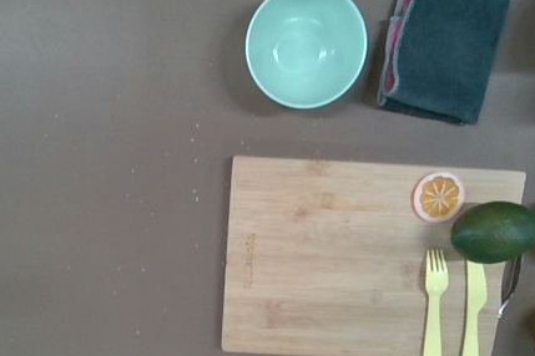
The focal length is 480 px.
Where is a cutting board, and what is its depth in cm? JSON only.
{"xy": [328, 242], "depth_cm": 55.5}
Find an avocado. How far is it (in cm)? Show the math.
Position in the image: (494, 232)
Endpoints: (495, 202), (495, 262)
Size in pixels = 262 - 202 = 60 px
True size: about 6.2 cm
Depth = focal length * true size / size in pixels = 480 * 6.2 / 60 = 49.6 cm
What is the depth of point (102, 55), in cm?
53.4
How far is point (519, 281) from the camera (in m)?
0.573
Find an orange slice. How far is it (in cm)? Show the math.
Position in the image: (439, 194)
Endpoints: (413, 197), (464, 197)
Size in pixels = 464 - 413 = 51 px
True size: about 5.7 cm
Depth = focal length * true size / size in pixels = 480 * 5.7 / 51 = 53.6 cm
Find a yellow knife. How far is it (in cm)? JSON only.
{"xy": [475, 270], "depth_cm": 55.2}
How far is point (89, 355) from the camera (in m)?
0.611
